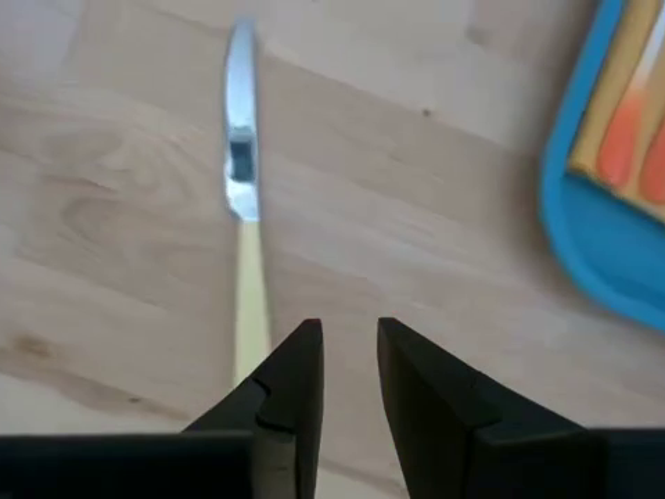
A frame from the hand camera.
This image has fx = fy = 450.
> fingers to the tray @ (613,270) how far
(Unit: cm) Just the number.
21.2
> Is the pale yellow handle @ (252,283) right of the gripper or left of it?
left
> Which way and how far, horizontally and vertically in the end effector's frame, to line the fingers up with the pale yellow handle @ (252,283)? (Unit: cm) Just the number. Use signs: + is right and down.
-3.7, 3.8
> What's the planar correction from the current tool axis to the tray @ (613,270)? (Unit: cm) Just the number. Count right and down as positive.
16.0, 3.7
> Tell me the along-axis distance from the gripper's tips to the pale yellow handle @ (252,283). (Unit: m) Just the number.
0.116
